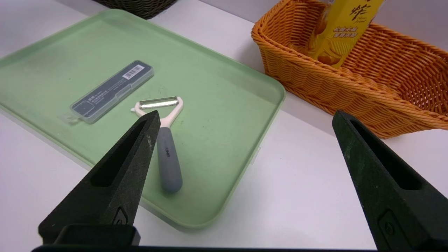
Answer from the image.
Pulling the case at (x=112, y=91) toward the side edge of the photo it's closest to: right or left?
left
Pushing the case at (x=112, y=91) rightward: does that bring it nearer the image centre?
yes
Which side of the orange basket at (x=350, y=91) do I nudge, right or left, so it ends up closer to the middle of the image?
right
